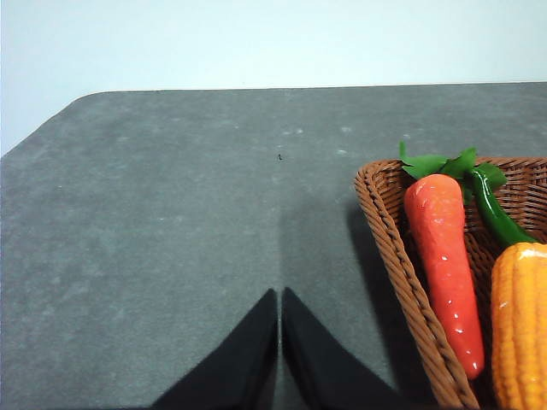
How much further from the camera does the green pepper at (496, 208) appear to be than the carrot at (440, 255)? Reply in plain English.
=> I'd say 42 millimetres.
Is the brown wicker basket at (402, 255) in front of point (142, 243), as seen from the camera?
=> yes
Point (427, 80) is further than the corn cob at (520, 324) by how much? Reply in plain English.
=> Around 534 millimetres, I think.
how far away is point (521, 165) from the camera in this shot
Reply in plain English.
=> Estimated at 324 millimetres.
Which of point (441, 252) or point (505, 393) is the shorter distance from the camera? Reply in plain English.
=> Pretty sure it's point (505, 393).
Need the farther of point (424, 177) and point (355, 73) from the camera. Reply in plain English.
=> Point (355, 73).
